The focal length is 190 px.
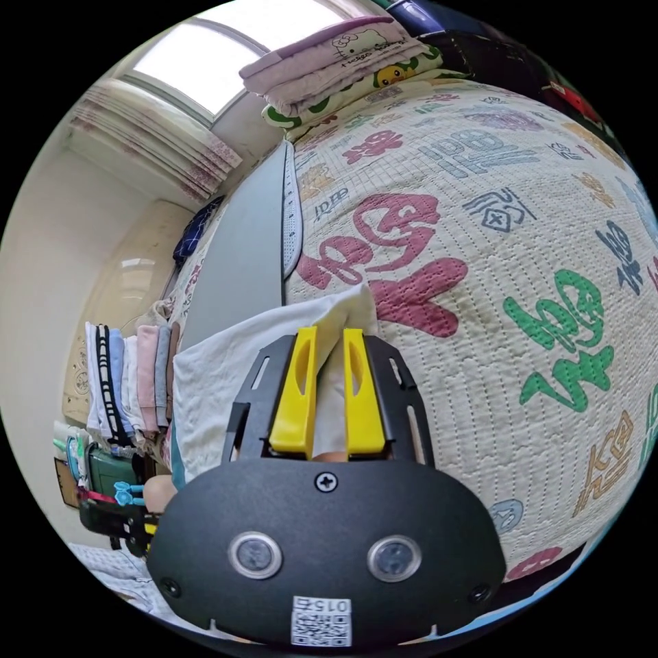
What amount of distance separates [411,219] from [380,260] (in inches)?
2.61

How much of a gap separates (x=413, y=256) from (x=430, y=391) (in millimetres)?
133

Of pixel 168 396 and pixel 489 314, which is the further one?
pixel 168 396

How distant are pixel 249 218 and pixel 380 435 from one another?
0.631 metres

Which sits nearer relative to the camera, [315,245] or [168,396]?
[315,245]

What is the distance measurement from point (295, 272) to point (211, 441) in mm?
311

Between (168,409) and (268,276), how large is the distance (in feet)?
2.005

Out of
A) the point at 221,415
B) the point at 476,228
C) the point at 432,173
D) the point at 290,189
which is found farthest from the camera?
the point at 290,189

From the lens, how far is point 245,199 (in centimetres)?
67.4

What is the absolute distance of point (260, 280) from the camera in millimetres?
316

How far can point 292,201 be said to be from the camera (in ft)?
1.246

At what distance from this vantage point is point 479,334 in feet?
0.420

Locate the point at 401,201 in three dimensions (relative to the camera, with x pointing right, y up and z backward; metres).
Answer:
(0.098, 0.171, -0.208)

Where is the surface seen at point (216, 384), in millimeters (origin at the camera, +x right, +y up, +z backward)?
(-183, -86, -286)

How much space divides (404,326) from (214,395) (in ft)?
0.988

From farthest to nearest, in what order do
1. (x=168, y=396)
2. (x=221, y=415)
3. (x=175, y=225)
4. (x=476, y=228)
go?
(x=175, y=225), (x=168, y=396), (x=221, y=415), (x=476, y=228)

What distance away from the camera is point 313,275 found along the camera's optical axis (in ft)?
0.854

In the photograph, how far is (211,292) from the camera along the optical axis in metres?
0.460

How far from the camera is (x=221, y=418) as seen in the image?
10.20 inches

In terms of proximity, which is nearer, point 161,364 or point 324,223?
point 324,223

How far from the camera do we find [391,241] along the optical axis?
202mm

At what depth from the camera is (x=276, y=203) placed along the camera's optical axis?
41.6cm

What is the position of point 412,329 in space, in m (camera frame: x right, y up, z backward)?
(0.079, 0.004, -0.167)
